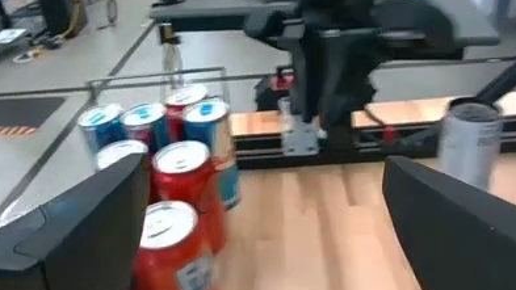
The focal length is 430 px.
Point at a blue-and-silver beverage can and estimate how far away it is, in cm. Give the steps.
Pixel: (100, 121)
Endpoints: (84, 136), (119, 119)
Size in pixels = √((119 - 84)² + (136 - 119)²) = 39 px
Real size ≈ 4.6 cm
Depth = focal length · real size / size in pixels = 430 · 4.6 / 39 = 50.7 cm
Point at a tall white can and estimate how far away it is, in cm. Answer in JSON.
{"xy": [470, 129], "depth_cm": 45.0}
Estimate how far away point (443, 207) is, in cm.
8.1
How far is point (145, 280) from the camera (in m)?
0.347
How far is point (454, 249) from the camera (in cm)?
7.8
